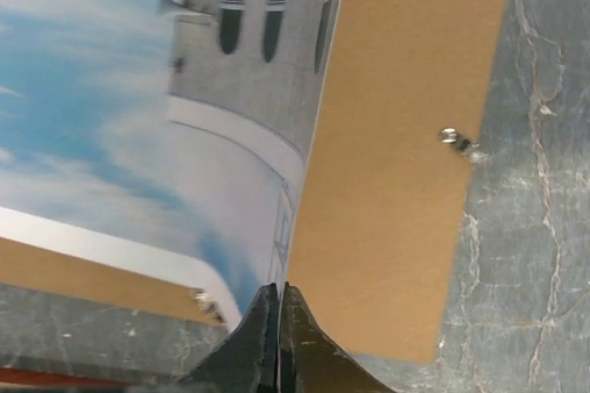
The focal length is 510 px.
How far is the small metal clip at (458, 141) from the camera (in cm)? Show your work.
Real span ~ 2.5 cm
Opposite edges: (441, 130), (484, 159)
Apparent span = sqrt((484 - 441)**2 + (159 - 130)**2) = 52 px
Distance = focal length * real span / apparent span = 510 * 2.5 / 52 = 24.5 cm
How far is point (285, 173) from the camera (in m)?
0.245
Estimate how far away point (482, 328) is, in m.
0.248
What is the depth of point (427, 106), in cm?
24.2
